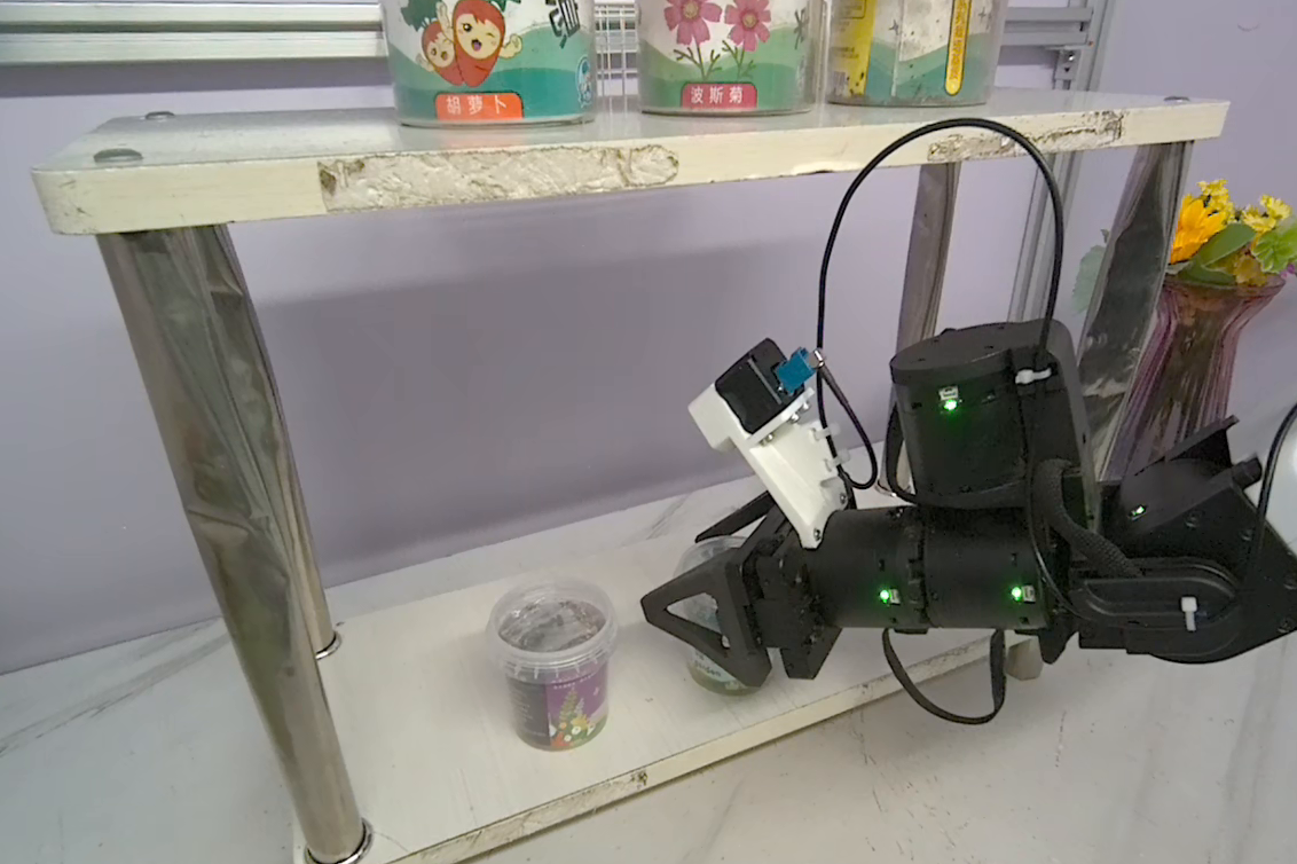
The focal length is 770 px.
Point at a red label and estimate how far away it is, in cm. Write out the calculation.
Position in the image: (462, 107)
Endpoints: (435, 108), (522, 106)
Apparent size = sqrt((522 - 435)^2 + (108 - 106)^2) = 87 px
Actual size ≈ 3.2 cm
Depth = focal length * actual size / apparent size = 770 * 3.2 / 87 = 28.3 cm
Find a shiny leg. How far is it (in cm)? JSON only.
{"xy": [179, 279], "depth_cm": 23.0}
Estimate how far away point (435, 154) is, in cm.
23.5
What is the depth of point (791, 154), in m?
0.286
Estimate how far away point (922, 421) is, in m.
0.326
